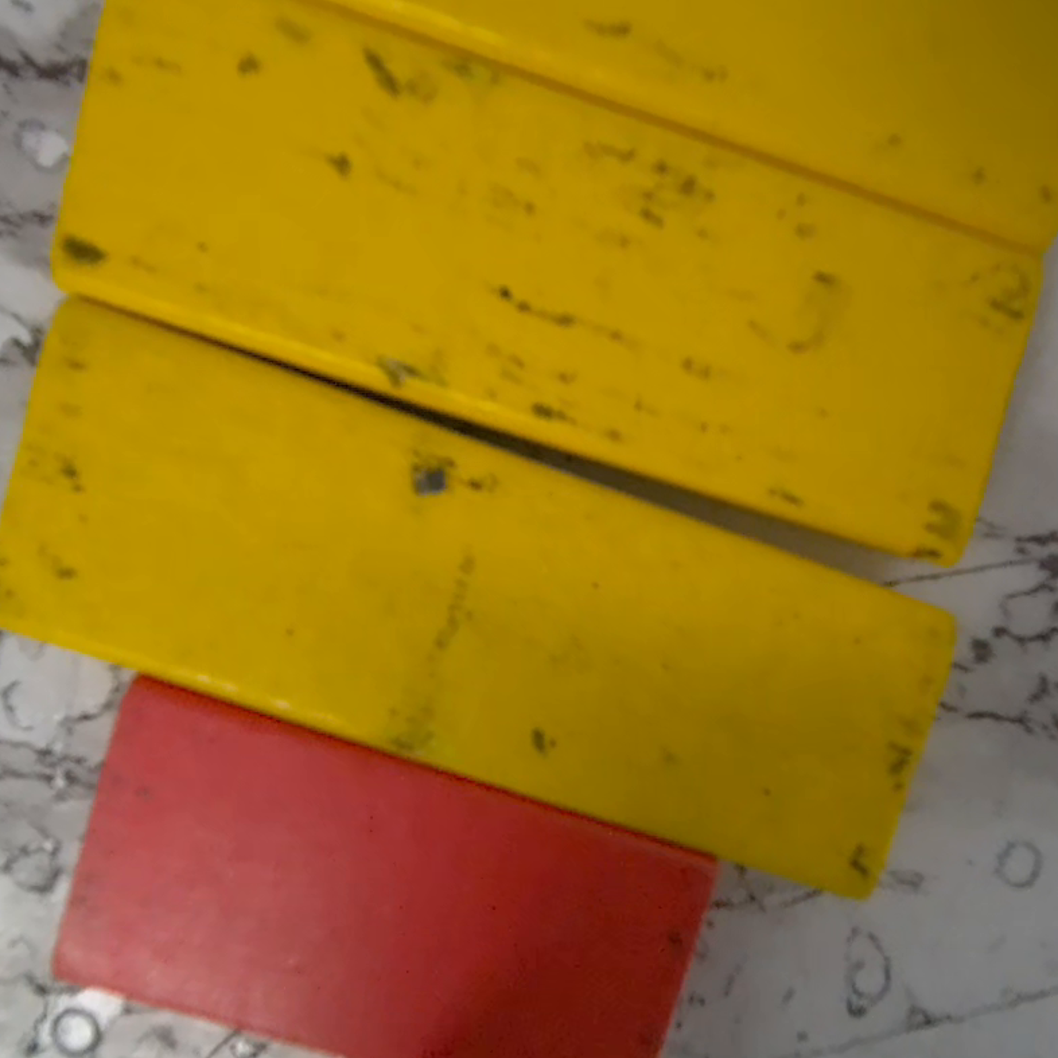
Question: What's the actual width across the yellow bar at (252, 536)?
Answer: 2.9 cm

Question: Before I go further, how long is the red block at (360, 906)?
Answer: 5.9 cm

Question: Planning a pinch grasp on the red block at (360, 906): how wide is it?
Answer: 2.8 cm

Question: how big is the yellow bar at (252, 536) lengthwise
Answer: 9.0 cm

